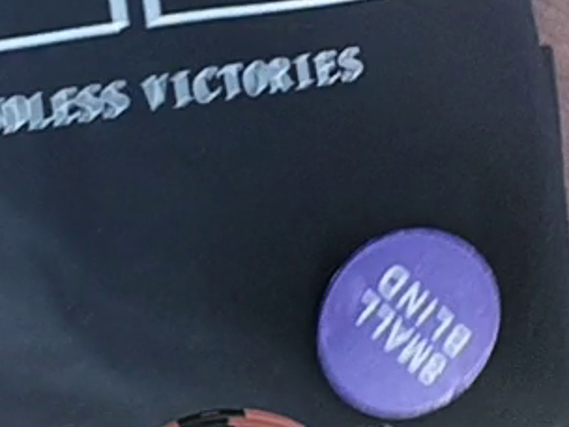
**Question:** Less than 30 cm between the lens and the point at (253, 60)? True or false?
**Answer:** true

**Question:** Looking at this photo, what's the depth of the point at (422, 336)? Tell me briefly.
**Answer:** Looks like 15.4 cm.

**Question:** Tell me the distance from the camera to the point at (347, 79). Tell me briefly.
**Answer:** 15.0 cm, roughly.

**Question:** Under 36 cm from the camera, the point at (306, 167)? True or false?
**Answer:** true

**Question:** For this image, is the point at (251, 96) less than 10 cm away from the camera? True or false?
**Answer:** false

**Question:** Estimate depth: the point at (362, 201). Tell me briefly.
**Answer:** Estimated at 15.4 cm.

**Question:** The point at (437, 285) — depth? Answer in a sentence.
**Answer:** Its depth is about 15.4 cm.

